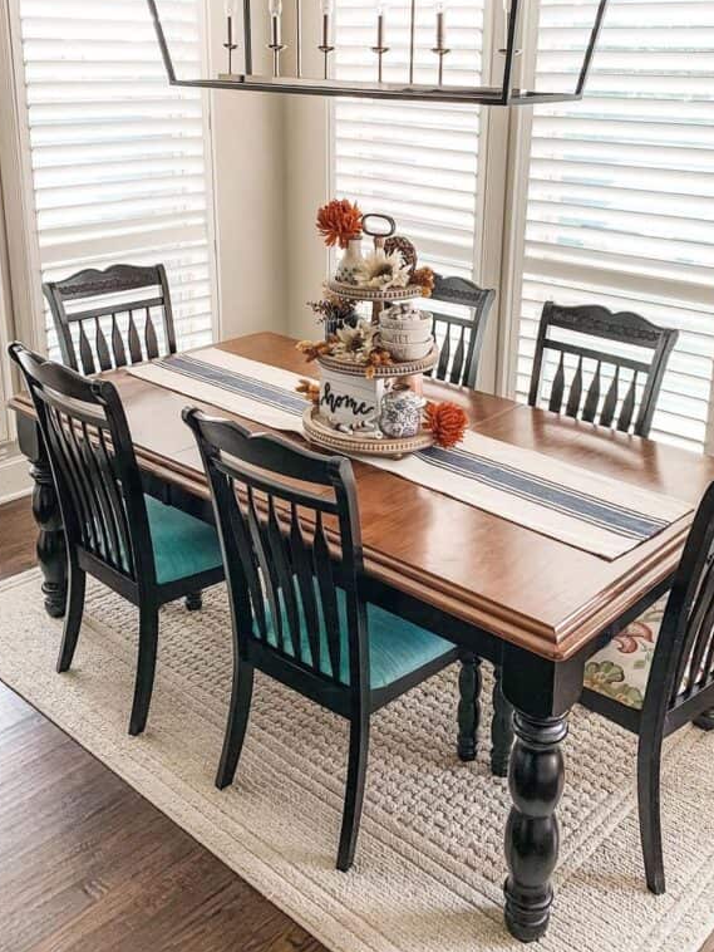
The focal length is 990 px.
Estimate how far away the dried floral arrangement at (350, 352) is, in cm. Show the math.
Edges: (299, 350), (385, 350)
True size ≈ 20.8 cm
Size in the image = 385 − 299 = 86 px
Distance from the camera = focal length × true size / size in the image = 990 × 20.8 / 86 = 239.4 cm
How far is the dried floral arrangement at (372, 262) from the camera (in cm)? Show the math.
Edges: (331, 282), (434, 282)
True size ≈ 24.5 cm
Size in the image = 434 − 331 = 103 px
Distance from the camera = focal length × true size / size in the image = 990 × 24.5 / 103 = 235.5 cm
